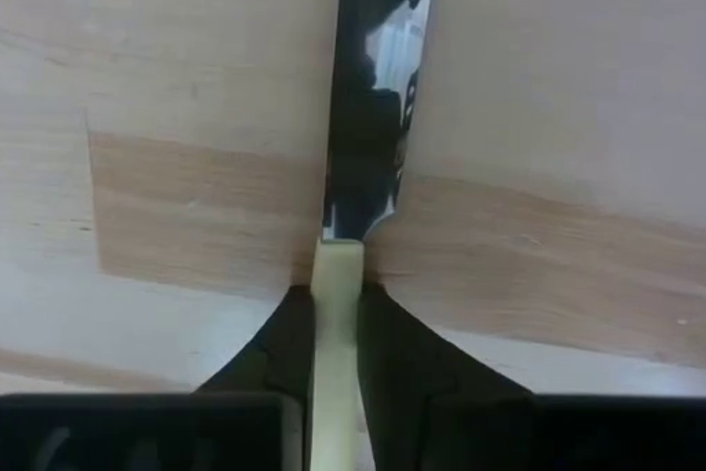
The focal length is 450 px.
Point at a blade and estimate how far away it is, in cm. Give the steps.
Pixel: (386, 0)
Edges: (330, 103), (412, 110)
Apparent size = sqrt((412 - 330)^2 + (110 - 103)^2) = 82 px
Physical size ≈ 1.3 cm
Distance = focal length * physical size / apparent size = 450 * 1.3 / 82 = 7.1 cm
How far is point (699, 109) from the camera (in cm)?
7.3
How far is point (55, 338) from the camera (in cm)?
10.3
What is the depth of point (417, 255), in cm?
8.8
